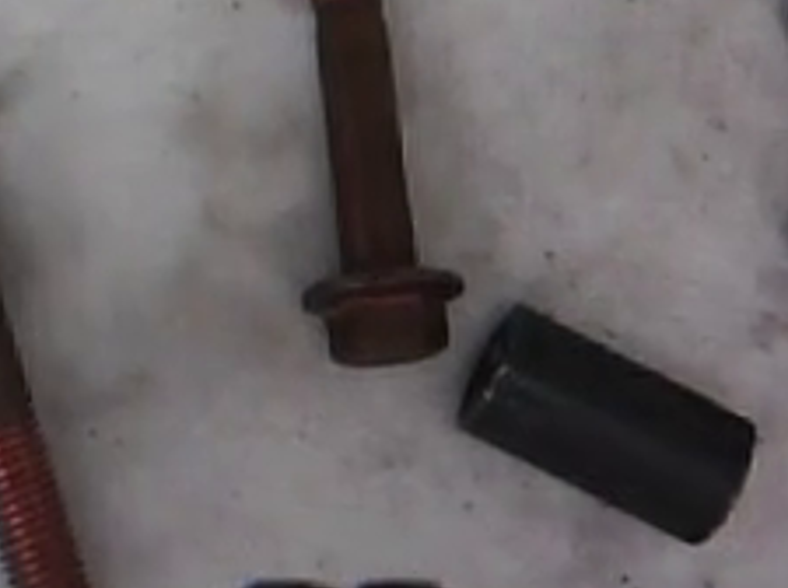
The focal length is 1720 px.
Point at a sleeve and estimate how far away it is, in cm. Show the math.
Pixel: (607, 425)
Opposite edges: (479, 361), (742, 492)
Size in pixels = sqrt((742 - 479)^2 + (492 - 361)^2) = 294 px
Physical size: about 3.6 cm
Distance from the camera = focal length * physical size / size in pixels = 1720 * 3.6 / 294 = 21.1 cm
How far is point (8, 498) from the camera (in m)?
0.208
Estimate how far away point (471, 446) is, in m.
0.224
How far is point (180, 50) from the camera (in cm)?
23.0
